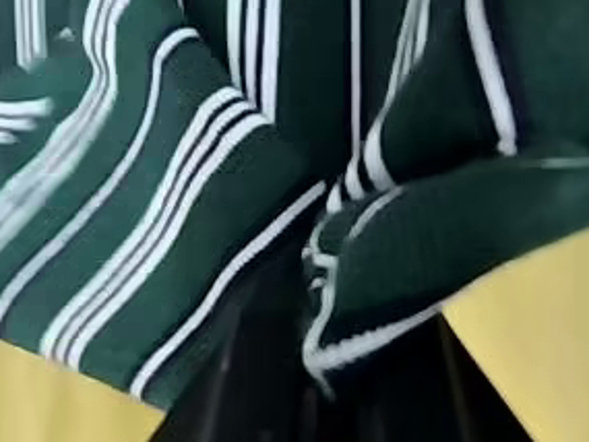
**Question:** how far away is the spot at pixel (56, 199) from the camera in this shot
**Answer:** Roughly 14.3 cm.

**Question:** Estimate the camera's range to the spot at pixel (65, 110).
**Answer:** The camera is 14.6 cm from the spot at pixel (65, 110).

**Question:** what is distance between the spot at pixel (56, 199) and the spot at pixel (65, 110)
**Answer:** Looks like 2.1 cm.

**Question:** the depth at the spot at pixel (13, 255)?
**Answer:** The depth is 14.7 cm.

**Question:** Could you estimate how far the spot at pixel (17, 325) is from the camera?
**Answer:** Around 14.6 cm.

